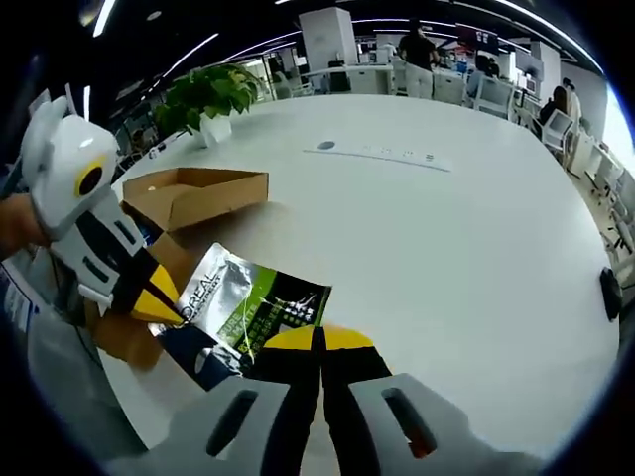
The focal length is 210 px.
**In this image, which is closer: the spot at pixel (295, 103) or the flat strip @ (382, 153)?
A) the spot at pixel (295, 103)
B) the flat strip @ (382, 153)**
B

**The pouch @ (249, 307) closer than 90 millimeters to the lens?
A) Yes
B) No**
B

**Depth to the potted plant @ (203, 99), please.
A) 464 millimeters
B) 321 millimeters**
A

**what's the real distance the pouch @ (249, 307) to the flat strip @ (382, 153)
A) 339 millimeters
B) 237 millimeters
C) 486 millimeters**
A

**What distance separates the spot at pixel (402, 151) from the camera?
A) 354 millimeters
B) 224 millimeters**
A

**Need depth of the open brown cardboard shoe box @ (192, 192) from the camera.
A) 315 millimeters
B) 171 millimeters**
B

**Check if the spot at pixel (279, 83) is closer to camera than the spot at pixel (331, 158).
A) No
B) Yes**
A

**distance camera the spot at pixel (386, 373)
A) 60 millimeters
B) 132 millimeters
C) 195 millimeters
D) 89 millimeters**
A

